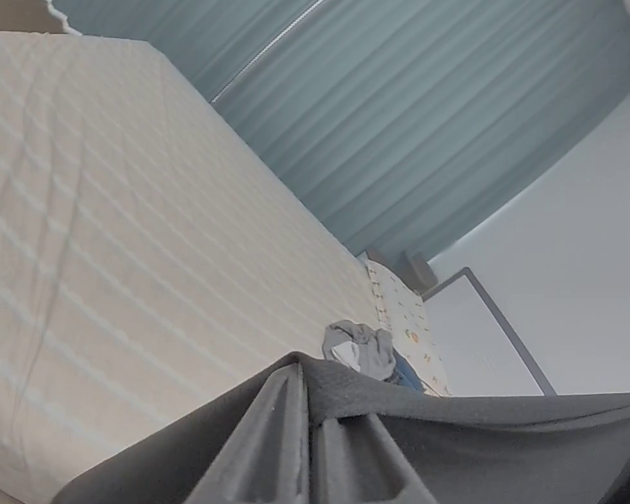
Q: Depth reading at the spot at [484, 1]?
A: About 1.42 m
Q: So how far away from us is the spot at [63, 25] in this picture?
A: About 1.39 m
Q: Range to the spot at [392, 59]?
A: About 1.61 m
Q: Tell me the distance from the viewpoint to the spot at [439, 373].
A: About 1.43 m
Q: What's the range from the camera to the spot at [278, 4]?
A: About 1.46 m
Q: Length of the straight line joining the spot at [539, 305] and the spot at [392, 59]?
A: About 1.47 m
Q: Estimate the distance from the camera to the spot at [539, 305].
A: About 1.39 m
Q: What's the as-the-crow-flies distance from the spot at [63, 25] to the spot at [484, 1]?
A: About 2.50 m
